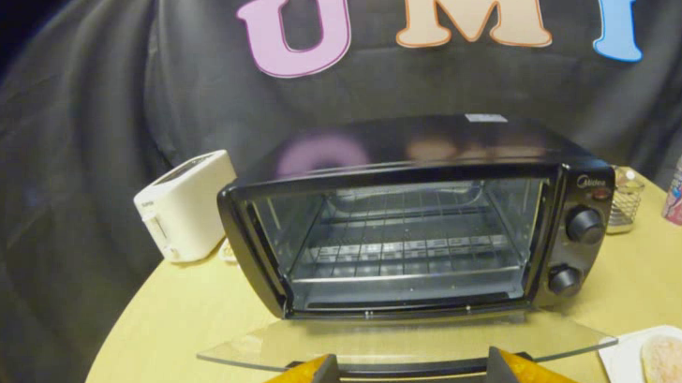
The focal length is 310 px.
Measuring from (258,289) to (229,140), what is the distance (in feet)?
2.053

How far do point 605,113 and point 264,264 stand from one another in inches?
32.29

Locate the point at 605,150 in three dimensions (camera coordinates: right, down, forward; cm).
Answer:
(66.2, -16.4, 57.6)

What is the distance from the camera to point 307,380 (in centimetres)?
10.5

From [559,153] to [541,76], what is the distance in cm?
51.0

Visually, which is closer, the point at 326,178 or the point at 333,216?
the point at 326,178

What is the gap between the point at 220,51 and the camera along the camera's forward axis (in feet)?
2.247

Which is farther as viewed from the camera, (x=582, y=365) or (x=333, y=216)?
(x=333, y=216)

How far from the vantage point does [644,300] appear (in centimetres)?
20.4

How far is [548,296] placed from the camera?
0.230m

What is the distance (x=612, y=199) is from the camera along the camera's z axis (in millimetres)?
177

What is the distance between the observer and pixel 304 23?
0.615 metres

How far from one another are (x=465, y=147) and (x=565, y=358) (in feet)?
0.818

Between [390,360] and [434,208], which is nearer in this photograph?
[390,360]

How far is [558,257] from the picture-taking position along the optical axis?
21.1cm

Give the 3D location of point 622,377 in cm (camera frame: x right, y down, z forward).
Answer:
(24.1, 18.3, 13.2)

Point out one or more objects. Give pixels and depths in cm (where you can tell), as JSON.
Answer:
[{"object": "food", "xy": [671, 370]}, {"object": "white toaster", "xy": [185, 204], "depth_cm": 45.8}, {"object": "white plate", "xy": [625, 367], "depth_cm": 14.0}, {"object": "toaster oven", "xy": [417, 221], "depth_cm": 40.0}, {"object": "glass jar", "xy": [625, 198]}]

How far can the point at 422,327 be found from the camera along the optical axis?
27.7 cm
